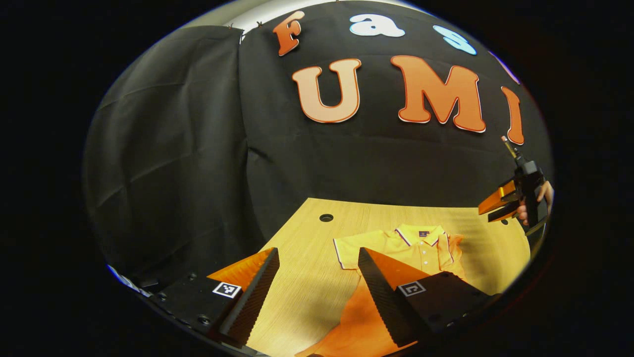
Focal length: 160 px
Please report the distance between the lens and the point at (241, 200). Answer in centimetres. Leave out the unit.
72.2
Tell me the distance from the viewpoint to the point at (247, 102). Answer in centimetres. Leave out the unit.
67.9
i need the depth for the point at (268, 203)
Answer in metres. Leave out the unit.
0.791
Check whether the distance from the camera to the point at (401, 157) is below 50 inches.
yes
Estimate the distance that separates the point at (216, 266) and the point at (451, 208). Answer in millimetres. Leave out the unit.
1212
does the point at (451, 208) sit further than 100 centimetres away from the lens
no
